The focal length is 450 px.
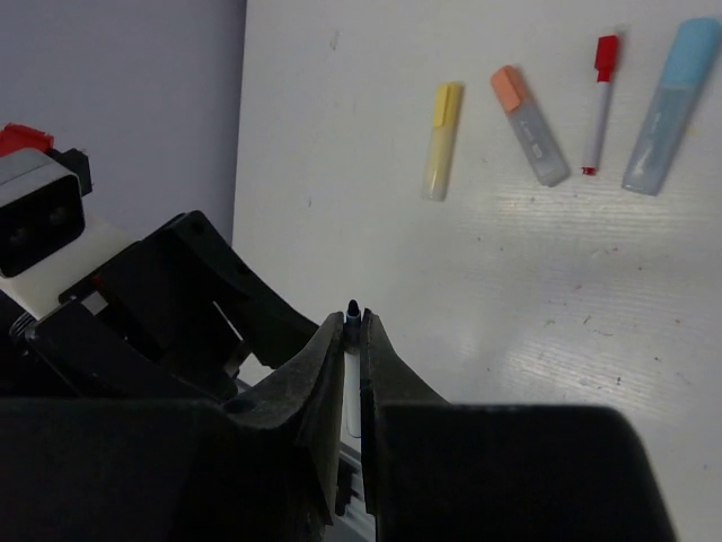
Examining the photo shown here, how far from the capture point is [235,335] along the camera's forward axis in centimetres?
26.0

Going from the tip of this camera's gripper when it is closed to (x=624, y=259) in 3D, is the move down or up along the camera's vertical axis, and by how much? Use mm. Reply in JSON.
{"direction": "up", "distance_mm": 26}

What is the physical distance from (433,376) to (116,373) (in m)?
0.35

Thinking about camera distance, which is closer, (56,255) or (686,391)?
(56,255)

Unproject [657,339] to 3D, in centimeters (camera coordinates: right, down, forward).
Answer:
(21.4, 5.2, 32.7)

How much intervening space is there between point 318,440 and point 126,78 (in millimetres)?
783

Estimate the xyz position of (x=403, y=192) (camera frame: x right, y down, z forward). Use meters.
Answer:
(0.038, -0.086, 0.503)

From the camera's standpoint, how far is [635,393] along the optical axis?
33.8cm

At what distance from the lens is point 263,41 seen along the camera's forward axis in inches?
27.90

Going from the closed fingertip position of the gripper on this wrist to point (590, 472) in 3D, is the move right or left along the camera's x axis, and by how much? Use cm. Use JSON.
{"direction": "right", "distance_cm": 2.1}

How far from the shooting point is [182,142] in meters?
0.75

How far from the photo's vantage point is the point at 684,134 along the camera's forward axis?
31.3 cm

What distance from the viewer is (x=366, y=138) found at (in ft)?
1.79

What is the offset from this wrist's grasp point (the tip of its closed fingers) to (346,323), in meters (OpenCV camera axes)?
(-0.002, -0.001, -0.010)

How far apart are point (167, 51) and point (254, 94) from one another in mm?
154

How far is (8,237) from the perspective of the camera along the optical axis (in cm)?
17.8

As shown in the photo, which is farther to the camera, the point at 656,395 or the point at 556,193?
the point at 556,193

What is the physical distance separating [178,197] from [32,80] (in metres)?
0.25

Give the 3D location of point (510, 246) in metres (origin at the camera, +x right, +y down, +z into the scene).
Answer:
(0.130, -0.020, 0.410)

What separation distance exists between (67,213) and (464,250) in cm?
33.9

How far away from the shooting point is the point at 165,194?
2.427 ft

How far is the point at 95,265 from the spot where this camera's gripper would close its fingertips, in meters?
0.15

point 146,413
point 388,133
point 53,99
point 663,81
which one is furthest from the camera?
point 53,99

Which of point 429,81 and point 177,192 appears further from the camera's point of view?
point 177,192

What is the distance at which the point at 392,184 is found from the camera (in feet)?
1.69

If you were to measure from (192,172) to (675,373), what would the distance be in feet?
2.42

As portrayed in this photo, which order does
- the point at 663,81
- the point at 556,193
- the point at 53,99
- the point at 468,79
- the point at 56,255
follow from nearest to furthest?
1. the point at 56,255
2. the point at 663,81
3. the point at 556,193
4. the point at 468,79
5. the point at 53,99
